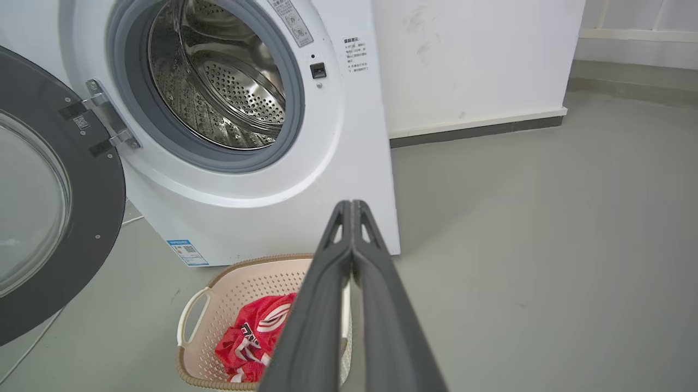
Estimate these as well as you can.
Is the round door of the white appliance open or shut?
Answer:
The round door is open.
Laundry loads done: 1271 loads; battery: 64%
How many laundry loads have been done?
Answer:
1271 loads
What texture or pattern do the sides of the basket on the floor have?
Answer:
Lots of small holes
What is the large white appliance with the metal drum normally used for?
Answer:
Washing clothes
From this vantage point, how far off is the machine located at x=246, y=207, in centimetres?
Answer:
60.0
Find the distance between the point at x=246, y=332 and the point at x=501, y=58. (in centimetres)
Answer:
109.7
